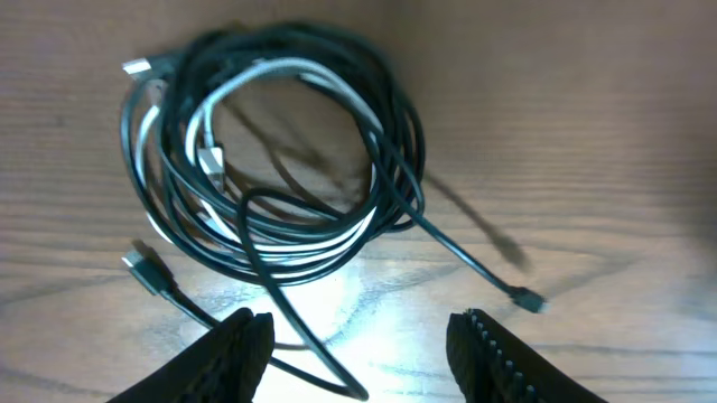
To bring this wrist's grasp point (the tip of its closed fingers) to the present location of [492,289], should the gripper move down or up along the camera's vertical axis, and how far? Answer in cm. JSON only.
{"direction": "down", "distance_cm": 2.0}

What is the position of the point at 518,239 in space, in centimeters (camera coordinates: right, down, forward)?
(9.6, 2.2, 22.2)

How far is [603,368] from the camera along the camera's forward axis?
0.777 feet

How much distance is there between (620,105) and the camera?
0.217m

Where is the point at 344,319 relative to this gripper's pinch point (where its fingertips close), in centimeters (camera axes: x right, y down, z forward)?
(-0.9, 3.7, 12.4)

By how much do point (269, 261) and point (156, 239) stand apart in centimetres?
6.6

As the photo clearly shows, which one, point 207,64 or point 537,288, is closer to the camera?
point 207,64

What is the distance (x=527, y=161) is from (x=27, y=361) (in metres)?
0.313

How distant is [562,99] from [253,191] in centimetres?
18.8

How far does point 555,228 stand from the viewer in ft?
0.731

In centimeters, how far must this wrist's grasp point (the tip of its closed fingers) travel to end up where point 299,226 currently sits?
10.6

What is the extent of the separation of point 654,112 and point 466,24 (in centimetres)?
12.9

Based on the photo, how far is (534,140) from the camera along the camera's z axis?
0.215m

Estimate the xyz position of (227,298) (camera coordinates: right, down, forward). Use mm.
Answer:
(-78, 56, 212)

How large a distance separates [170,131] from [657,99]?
0.280 metres

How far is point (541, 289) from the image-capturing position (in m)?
0.227

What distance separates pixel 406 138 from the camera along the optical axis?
203 millimetres

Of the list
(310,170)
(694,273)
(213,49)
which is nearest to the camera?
(213,49)

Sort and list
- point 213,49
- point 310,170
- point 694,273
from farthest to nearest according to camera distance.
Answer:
1. point 694,273
2. point 310,170
3. point 213,49

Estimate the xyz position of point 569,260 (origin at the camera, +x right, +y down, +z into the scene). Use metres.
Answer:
(0.131, 0.036, 0.226)

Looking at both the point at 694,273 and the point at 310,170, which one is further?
the point at 694,273

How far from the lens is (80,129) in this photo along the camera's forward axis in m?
0.194

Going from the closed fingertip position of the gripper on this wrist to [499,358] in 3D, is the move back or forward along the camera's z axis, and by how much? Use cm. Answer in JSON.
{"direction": "back", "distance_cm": 2.3}

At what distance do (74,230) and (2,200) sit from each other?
3.9cm

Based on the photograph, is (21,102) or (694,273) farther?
(694,273)

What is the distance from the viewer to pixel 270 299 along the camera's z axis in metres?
0.213

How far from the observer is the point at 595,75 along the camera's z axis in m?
0.214
